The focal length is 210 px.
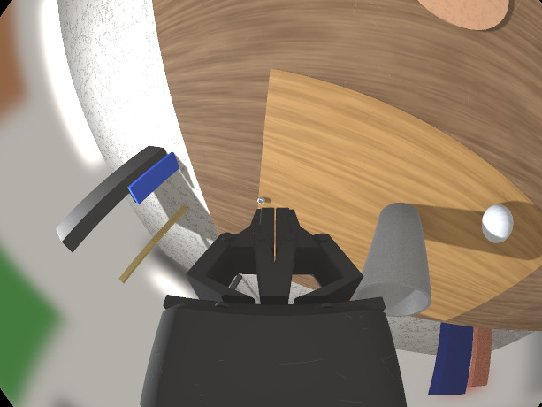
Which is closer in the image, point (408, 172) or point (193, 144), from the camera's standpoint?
point (408, 172)

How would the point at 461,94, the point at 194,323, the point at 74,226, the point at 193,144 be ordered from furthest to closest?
1. the point at 74,226
2. the point at 193,144
3. the point at 461,94
4. the point at 194,323

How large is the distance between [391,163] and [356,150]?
3.6 centimetres

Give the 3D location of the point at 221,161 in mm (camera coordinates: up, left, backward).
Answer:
(59, 69, -280)

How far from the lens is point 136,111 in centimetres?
170.9

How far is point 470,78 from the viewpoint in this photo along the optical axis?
0.084 metres

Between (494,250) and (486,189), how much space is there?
0.112 m

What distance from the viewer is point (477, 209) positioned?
0.468ft

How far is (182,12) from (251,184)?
0.242 m

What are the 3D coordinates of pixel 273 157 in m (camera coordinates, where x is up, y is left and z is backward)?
(0.053, -0.003, -0.234)

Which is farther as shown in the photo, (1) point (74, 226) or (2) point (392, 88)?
(1) point (74, 226)

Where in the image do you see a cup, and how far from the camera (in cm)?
(397, 263), 13.6 cm

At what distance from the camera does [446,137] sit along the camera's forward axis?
0.126 meters

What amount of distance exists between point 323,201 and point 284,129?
98 mm

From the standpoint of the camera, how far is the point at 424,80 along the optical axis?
10.9 centimetres

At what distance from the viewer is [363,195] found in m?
0.211

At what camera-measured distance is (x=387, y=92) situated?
132 millimetres

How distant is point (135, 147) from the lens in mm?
2196

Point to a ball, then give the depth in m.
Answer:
[497, 223], 0.110 m
